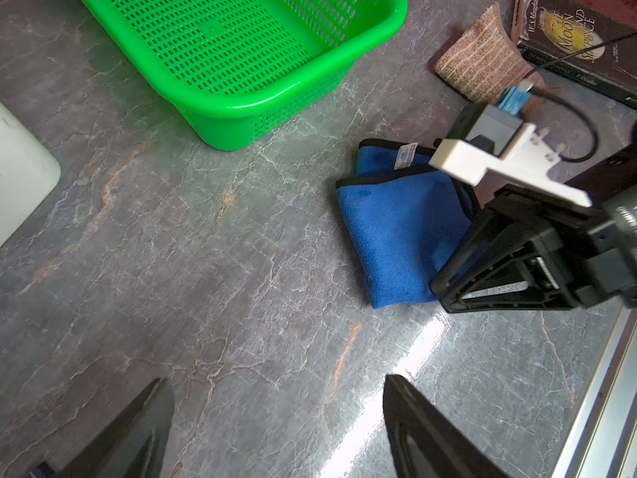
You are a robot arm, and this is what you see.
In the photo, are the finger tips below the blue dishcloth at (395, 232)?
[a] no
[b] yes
[b] yes
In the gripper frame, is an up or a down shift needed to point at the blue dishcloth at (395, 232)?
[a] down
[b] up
[a] down
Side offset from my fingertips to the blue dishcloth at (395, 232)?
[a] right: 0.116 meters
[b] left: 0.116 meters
[a] right: 0.116 meters
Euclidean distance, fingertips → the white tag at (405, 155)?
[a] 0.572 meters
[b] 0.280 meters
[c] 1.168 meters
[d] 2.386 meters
[b] 0.280 meters
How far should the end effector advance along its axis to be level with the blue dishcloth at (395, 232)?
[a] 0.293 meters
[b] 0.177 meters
[b] 0.177 meters
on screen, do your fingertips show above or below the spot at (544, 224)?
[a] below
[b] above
[a] below
